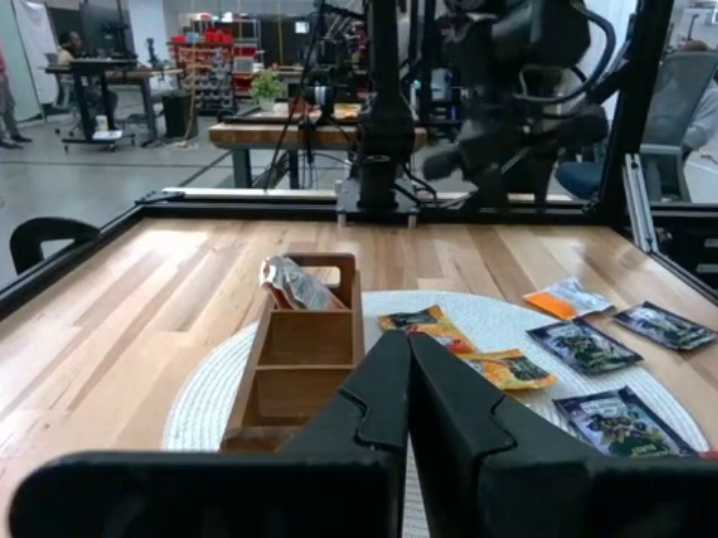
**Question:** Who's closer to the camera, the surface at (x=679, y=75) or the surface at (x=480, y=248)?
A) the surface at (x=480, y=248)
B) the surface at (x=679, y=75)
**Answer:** A

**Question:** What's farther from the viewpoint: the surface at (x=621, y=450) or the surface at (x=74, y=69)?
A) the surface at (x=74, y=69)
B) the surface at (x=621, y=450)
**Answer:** A

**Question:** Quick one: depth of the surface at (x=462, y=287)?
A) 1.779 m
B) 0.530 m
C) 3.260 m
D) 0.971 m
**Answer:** B

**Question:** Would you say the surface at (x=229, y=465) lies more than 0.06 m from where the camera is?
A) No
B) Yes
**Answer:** A

